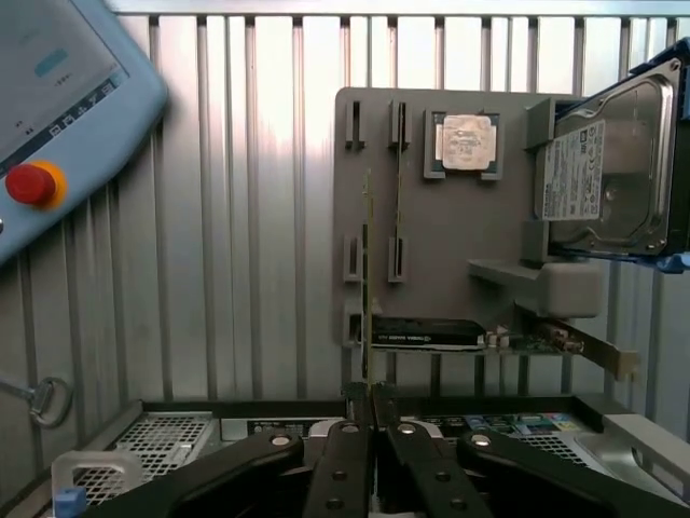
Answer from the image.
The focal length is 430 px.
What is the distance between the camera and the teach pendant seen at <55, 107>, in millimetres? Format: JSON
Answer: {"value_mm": 325}
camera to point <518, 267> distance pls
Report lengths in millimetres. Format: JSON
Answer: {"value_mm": 318}
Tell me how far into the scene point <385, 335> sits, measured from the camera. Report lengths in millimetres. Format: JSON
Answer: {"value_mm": 296}
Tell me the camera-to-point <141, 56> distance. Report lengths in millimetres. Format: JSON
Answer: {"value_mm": 324}
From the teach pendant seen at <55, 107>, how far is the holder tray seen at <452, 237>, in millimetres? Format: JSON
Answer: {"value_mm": 333}
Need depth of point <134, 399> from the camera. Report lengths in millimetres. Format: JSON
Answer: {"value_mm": 373}
